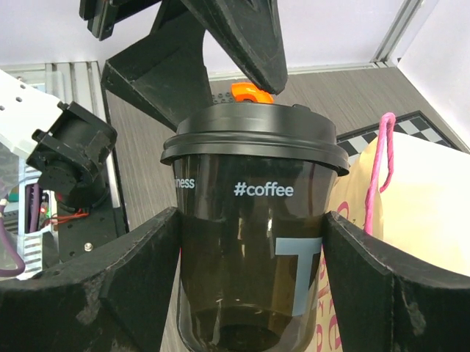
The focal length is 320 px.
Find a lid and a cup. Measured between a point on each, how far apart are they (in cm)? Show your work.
Lid: pixel (236, 128), depth ≈ 11.2 cm
Cup: pixel (253, 154), depth ≈ 10.7 cm
Gap across the image ≈ 1.1 cm
Depth gap = 11.2 − 10.7 = 0.5 cm
Distance = √(gap across the image² + depth gap²) = √(1.1² + 0.5²) = 1.2 cm
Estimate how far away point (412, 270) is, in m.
0.078
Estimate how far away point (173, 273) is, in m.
0.133
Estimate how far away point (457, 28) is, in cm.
69.7
